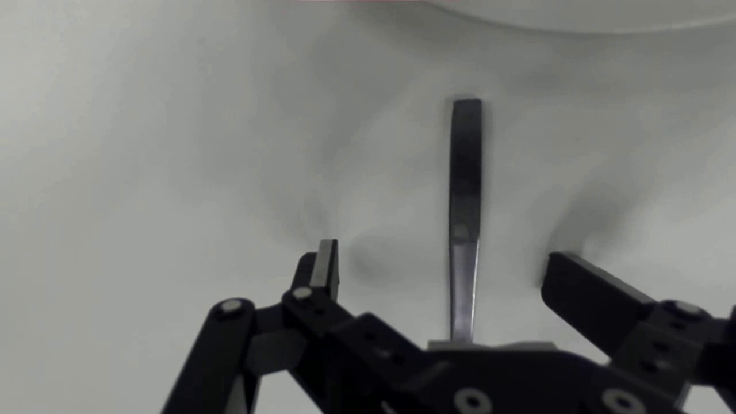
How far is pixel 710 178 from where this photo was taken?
0.427 ft

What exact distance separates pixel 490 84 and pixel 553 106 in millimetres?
22

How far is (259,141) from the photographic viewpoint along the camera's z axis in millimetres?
155

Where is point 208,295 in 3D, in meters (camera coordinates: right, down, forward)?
(-0.073, 0.042, 0.186)

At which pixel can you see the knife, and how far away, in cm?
(464, 216), 14.8 cm

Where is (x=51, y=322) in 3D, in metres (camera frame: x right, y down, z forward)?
(-0.168, 0.063, 0.213)

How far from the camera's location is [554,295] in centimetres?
14.6

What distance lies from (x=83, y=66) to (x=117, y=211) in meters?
0.063

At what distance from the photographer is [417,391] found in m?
0.071

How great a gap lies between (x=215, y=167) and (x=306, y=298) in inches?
3.14

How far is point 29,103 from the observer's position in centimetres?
16.9

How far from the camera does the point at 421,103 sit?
13.9 centimetres

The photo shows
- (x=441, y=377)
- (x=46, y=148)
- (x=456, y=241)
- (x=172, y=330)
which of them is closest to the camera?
(x=441, y=377)

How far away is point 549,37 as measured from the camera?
12.5cm

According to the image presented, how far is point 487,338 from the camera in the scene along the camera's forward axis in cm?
16.6

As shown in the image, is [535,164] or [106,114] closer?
[535,164]

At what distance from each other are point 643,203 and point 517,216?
0.041m

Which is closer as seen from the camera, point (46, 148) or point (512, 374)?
point (512, 374)
